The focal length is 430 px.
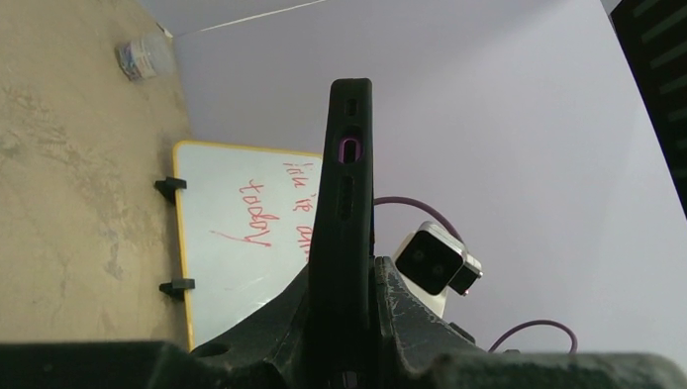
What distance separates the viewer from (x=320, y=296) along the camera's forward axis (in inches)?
3.53

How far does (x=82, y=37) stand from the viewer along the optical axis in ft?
1.76

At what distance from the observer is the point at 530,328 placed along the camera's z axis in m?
0.80

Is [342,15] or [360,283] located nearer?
[360,283]

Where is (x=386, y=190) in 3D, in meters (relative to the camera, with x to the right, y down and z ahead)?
(0.088, -0.008, 0.852)

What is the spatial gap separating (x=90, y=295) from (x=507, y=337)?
699mm

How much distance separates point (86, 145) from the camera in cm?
48.1

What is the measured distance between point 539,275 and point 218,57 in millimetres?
794

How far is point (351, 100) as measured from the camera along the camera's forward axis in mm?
110

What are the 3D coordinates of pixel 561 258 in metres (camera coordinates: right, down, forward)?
(0.435, 0.128, 0.815)

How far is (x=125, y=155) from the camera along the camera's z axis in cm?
55.8

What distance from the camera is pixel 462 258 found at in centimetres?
30.7

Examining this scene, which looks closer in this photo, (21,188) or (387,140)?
(21,188)

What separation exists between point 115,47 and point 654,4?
251.0 cm

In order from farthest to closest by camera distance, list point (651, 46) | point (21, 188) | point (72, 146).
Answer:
point (651, 46), point (72, 146), point (21, 188)

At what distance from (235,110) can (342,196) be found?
844 mm

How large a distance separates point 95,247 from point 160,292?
5.23 inches

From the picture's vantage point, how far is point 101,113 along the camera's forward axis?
0.53 metres

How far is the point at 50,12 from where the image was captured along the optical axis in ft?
1.58

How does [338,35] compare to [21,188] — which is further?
[338,35]

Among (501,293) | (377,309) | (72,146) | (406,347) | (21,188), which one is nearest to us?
(406,347)

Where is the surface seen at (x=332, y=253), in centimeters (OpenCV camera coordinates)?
(-0.2, 1.3, 9.1)

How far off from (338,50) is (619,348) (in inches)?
32.40
